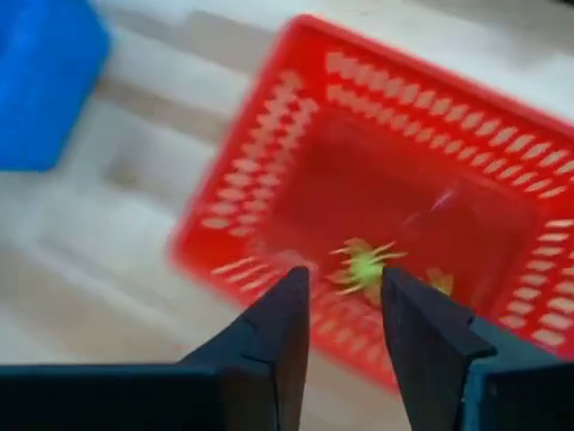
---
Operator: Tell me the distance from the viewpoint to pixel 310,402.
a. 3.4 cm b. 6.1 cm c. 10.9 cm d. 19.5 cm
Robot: d. 19.5 cm
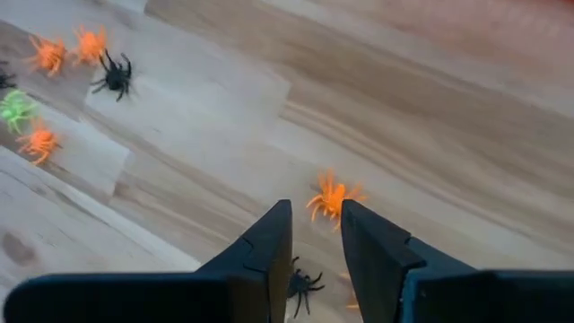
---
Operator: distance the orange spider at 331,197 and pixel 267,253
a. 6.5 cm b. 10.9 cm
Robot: b. 10.9 cm
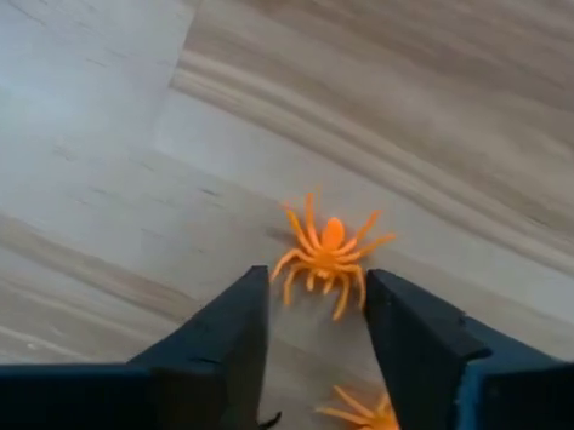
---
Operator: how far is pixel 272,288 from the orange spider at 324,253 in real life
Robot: 1.7 cm.
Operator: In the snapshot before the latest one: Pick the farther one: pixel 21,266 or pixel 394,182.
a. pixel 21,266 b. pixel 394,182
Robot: a. pixel 21,266
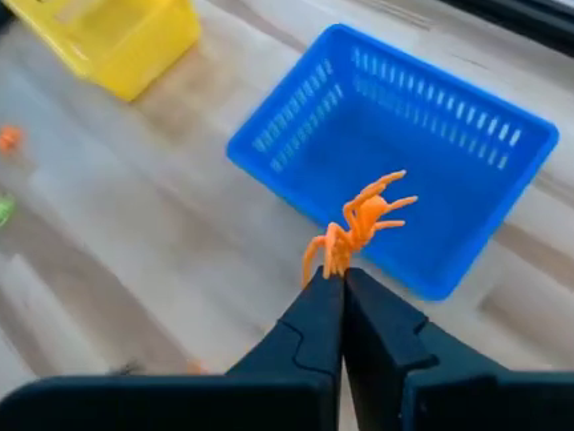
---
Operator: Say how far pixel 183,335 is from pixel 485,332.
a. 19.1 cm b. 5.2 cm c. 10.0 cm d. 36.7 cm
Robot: a. 19.1 cm
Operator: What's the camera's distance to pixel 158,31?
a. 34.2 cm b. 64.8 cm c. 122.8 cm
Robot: a. 34.2 cm
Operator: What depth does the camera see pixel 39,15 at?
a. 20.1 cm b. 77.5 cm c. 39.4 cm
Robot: c. 39.4 cm
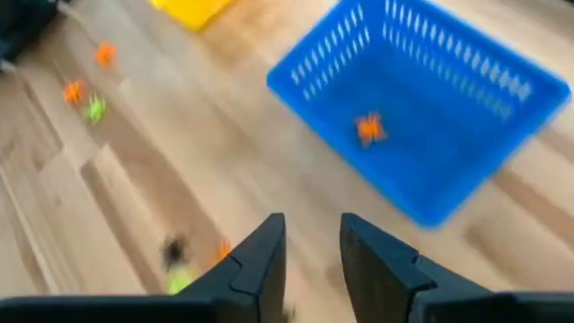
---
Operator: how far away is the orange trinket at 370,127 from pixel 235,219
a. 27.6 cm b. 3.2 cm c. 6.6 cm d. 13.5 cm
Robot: d. 13.5 cm
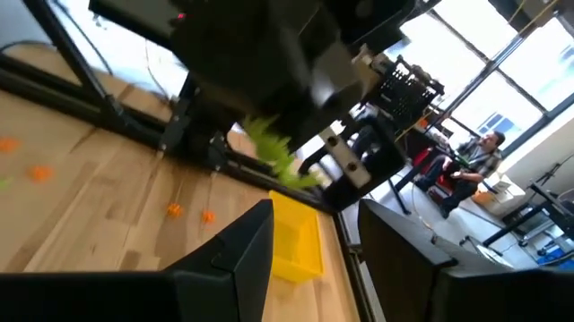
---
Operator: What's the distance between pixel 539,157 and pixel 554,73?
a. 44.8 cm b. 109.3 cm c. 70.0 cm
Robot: b. 109.3 cm
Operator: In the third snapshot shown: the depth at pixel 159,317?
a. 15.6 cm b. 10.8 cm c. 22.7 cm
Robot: b. 10.8 cm
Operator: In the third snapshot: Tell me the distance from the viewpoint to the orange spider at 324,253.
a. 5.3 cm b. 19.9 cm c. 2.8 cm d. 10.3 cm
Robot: d. 10.3 cm
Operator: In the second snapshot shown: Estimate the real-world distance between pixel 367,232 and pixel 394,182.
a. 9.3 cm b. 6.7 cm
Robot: a. 9.3 cm
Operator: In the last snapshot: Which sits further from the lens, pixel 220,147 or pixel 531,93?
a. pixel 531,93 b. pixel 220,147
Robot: a. pixel 531,93
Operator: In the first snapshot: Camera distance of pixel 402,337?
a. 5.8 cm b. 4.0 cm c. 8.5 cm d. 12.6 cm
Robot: c. 8.5 cm
